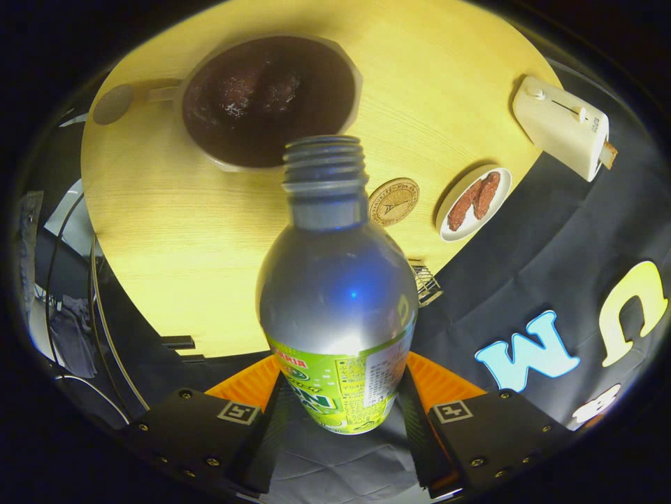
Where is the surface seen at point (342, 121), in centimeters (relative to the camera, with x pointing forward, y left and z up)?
(10.4, -0.3, 8.0)

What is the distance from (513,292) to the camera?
0.523m

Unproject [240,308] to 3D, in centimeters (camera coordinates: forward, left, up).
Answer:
(43.8, 20.0, -13.3)

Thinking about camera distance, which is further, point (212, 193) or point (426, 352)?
point (426, 352)

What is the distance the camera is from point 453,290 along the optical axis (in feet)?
2.254

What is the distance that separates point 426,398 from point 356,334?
0.060 metres

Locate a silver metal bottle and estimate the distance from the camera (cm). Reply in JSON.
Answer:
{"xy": [337, 293], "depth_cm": 6.8}

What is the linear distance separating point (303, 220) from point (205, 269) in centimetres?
31.0

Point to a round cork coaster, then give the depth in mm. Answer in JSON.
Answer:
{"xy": [393, 201], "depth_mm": 338}

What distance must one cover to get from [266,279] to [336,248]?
0.028 meters

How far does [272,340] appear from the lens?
8.0cm

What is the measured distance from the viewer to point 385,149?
263 millimetres

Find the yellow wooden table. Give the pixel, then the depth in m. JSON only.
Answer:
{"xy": [172, 231], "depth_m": 0.243}

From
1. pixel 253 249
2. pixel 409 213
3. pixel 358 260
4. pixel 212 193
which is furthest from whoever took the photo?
pixel 409 213

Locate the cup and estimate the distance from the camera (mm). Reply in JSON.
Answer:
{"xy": [270, 98], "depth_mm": 148}

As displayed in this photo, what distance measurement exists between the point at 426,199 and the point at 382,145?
0.490ft

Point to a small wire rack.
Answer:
[426,282]

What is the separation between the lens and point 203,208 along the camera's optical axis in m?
0.238

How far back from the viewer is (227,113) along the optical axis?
0.464ft

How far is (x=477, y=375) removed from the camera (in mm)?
580

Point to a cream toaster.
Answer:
[561, 126]

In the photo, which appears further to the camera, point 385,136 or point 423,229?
point 423,229

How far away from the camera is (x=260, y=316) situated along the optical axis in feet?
0.266
